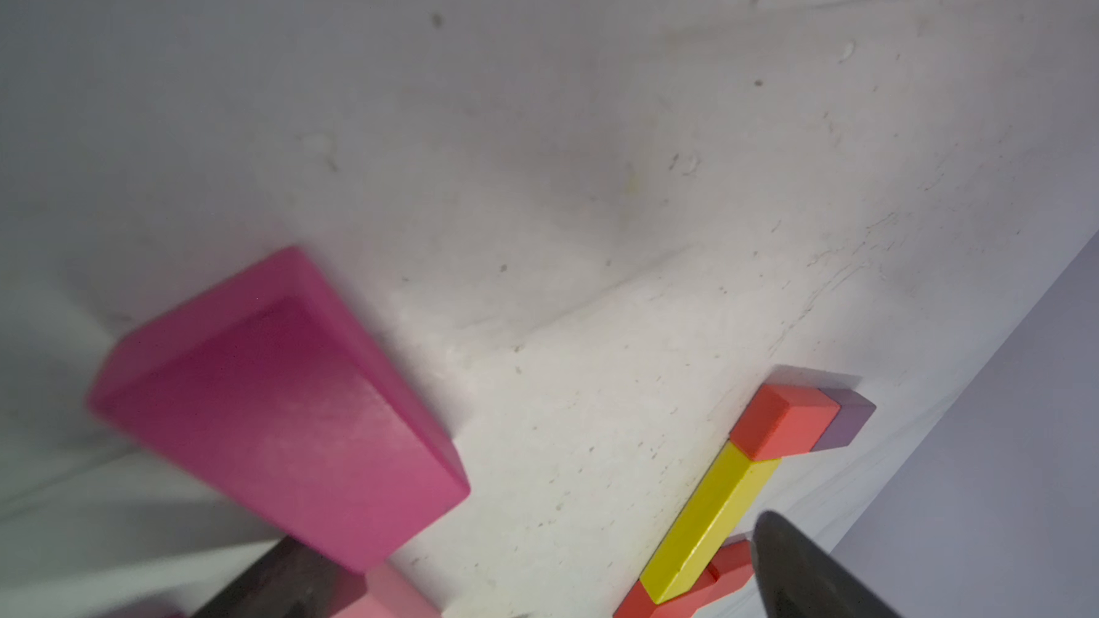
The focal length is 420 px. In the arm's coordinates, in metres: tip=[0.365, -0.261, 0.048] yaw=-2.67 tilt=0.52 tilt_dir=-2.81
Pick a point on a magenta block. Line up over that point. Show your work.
Magenta block: at (275, 408)
Where the gripper would land: (503, 450)
Error right in the picture ≈ -0.041 m
Error up in the picture ≈ 0.048 m
Picture right, in the arm's axes = (cos(yaw), sin(yaw)) = (cos(-2.67), sin(-2.67)) = (-0.891, -0.454)
Picture up, in the arm's axes = (-sin(yaw), cos(yaw)) = (0.454, -0.891)
Move = error right × picture right + error up × picture up = -0.041 × (-0.891, -0.454) + 0.048 × (0.454, -0.891) = (0.058, -0.024) m
New position = tip + move = (0.365, -0.261) + (0.058, -0.024) = (0.423, -0.285) m
Length of the move = √(0.058² + (-0.024)²) = 0.063 m
Lined up before moving (within 0.02 m)? 0.063 ≥ 0.02, so no
